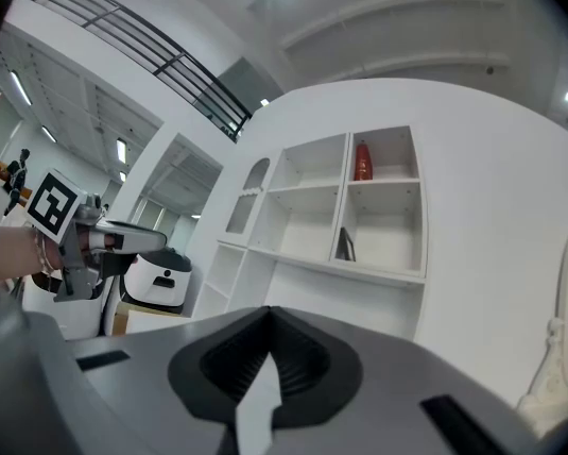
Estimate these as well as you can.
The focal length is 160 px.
> What distance separates the spot at pixel x=366, y=117 from the camera?
[A] 993 mm [B] 248 mm [C] 625 mm [D] 394 mm
[A] 993 mm
> What distance separates the spot at pixel x=277, y=83 from the camera?
[A] 3076 mm [B] 687 mm [C] 1454 mm
[A] 3076 mm
> What distance separates the spot at pixel x=258, y=150 from the camera?
[A] 1151 mm [B] 528 mm [C] 1700 mm [D] 780 mm
[C] 1700 mm
> What distance separates the spot at pixel x=179, y=161 from the camera?
[A] 3955 mm [B] 2465 mm
[B] 2465 mm
